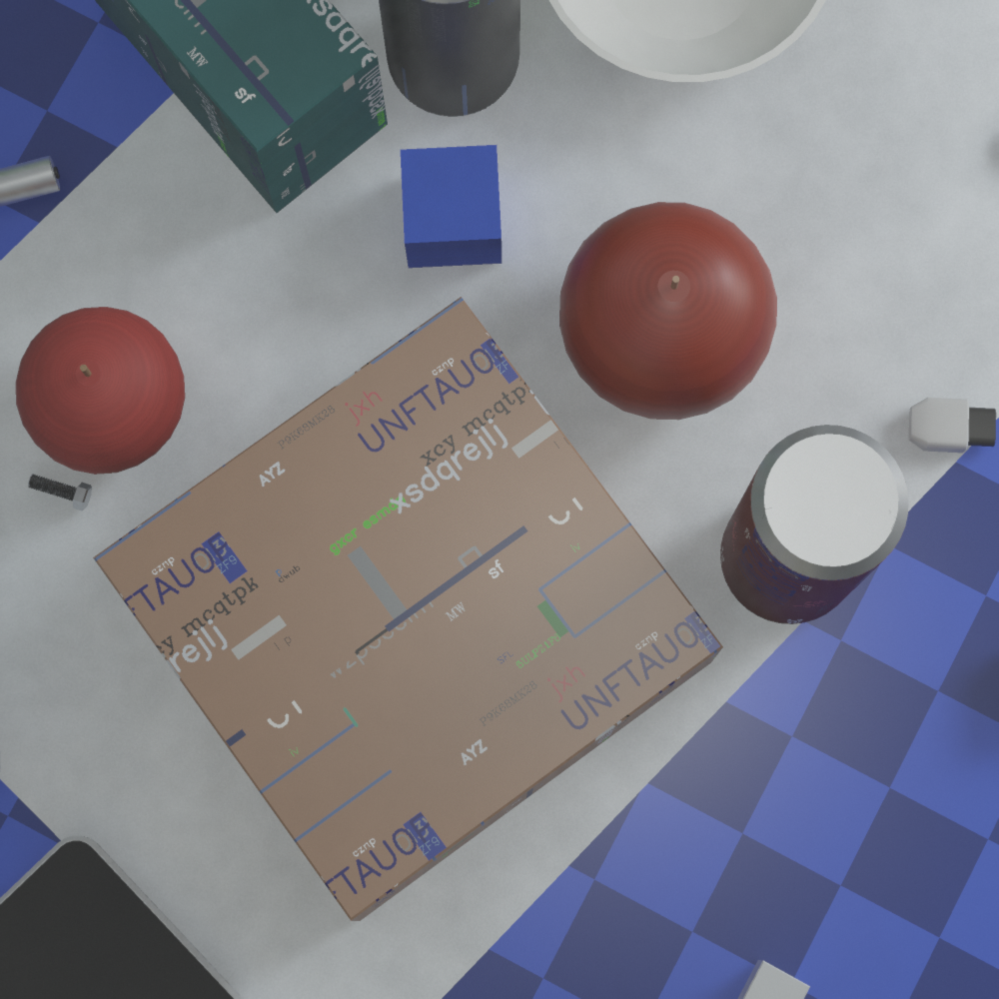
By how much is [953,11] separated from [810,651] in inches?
10.45

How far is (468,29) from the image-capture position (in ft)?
2.990

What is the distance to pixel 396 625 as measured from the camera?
91.9cm

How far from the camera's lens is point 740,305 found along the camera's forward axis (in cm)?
92.7

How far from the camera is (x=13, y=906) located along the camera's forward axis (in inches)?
37.47

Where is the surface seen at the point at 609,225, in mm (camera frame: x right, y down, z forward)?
(41, -102, 944)

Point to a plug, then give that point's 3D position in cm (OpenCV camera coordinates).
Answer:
(950, 425), at (17.4, -2.9, 97.8)

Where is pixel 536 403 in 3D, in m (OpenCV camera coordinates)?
(0.014, -0.035, 0.933)

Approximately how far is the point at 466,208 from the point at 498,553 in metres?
0.138

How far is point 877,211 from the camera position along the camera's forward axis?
100.4 centimetres

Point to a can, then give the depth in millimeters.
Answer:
[813,523], 847 millimeters

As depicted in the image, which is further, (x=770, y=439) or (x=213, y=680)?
(x=770, y=439)

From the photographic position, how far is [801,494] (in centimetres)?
84.9

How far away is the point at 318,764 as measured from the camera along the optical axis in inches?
35.86

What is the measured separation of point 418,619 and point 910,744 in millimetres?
200

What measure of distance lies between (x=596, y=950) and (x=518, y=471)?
185 mm

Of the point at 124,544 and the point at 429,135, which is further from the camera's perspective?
the point at 429,135

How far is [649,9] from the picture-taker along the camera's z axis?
1014mm
